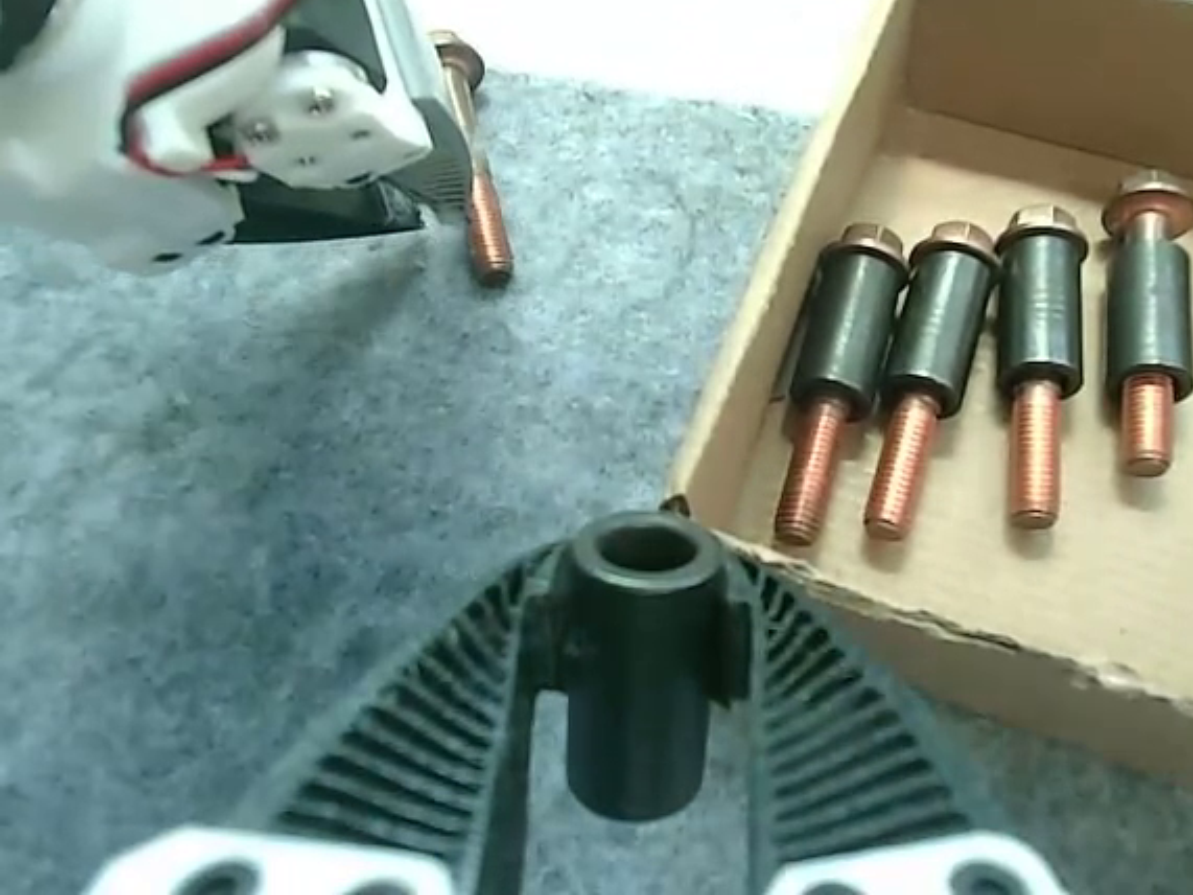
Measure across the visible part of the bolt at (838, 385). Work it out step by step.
Real span ≈ 1.7 cm
Edges: (794, 374), (873, 395)
Span in the image = √((873 − 794)² + (395 − 374)²) = 82 px
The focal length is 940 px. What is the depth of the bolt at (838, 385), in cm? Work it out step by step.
Depth = focal length × real span ÷ span in the image = 940 × 1.7 ÷ 82 = 19.5 cm
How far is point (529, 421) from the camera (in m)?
0.209
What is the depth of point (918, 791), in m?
0.082
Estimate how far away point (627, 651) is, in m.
0.112
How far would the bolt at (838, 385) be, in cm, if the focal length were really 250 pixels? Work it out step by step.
Depth = focal length × real span ÷ span in the image = 250 × 1.7 ÷ 82 = 5.2 cm
